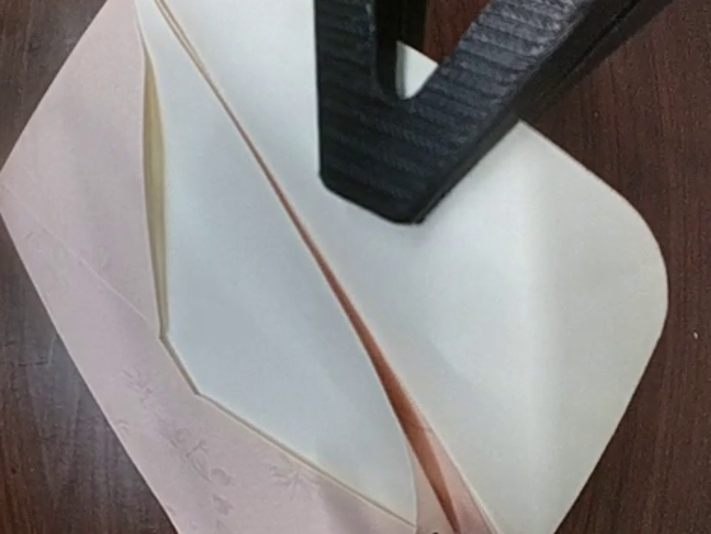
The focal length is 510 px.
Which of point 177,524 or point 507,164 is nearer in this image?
point 507,164

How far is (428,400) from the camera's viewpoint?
74 mm

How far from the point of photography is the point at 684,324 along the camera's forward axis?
17.2 cm

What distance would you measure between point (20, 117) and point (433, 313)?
0.198 m

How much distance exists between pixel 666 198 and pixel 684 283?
0.110 feet

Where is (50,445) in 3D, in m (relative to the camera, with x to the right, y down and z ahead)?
(-0.120, 0.070, 0.169)

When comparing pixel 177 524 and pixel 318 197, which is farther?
pixel 177 524

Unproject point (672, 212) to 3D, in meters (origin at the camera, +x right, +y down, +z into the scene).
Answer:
(0.124, -0.023, 0.175)

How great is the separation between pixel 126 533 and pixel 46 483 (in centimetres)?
4.0

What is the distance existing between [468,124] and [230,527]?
0.509ft

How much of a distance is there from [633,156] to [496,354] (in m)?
0.152

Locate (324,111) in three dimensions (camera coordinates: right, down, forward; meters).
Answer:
(-0.004, -0.020, 0.065)

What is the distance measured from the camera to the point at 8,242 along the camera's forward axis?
17.4cm

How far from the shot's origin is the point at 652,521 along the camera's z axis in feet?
0.549

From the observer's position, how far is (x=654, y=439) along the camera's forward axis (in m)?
0.170

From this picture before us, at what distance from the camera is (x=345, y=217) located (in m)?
0.075

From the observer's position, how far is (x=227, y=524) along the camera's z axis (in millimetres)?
157

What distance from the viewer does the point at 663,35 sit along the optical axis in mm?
180

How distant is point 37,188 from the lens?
165 mm

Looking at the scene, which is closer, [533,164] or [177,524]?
[533,164]

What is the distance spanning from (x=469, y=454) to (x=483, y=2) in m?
0.174
